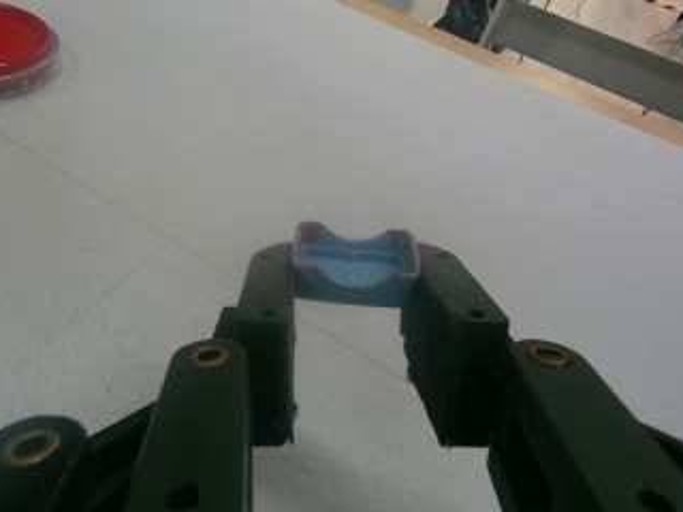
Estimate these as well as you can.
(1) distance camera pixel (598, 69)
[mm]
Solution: 1524 mm.
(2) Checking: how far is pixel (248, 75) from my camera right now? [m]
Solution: 0.272 m.
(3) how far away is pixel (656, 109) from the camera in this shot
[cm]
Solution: 155.5 cm.
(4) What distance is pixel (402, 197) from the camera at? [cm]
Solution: 23.0 cm.
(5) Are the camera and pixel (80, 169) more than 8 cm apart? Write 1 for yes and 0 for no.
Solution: 1
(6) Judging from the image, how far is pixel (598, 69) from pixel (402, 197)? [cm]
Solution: 161.5 cm.
